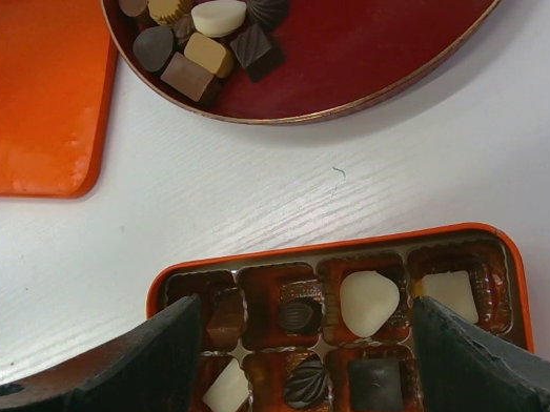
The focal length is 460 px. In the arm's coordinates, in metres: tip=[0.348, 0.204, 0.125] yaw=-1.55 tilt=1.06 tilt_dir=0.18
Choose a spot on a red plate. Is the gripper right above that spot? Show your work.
Red plate: at (363, 46)
Where the gripper would land: (356, 310)
Offset right in the picture ≈ 0.003 m
Offset up in the picture ≈ 0.161 m
Picture right, in the arm's axes = (cos(yaw), sin(yaw)) = (cos(-1.55), sin(-1.55)) = (0.021, -1.000)
Picture up, in the arm's axes = (-sin(yaw), cos(yaw)) = (1.000, 0.021)
Move = offset right * picture right + offset up * picture up = 0.003 * (0.021, -1.000) + 0.161 * (1.000, 0.021) = (0.161, 0.000) m
New position = tip + move = (0.348, 0.204) + (0.161, 0.000) = (0.509, 0.204) m
Distance to move = sqrt(0.161^2 + 0.000^2) = 0.161 m
Lined up (within 0.02 m)? 0.161 >= 0.02, so no
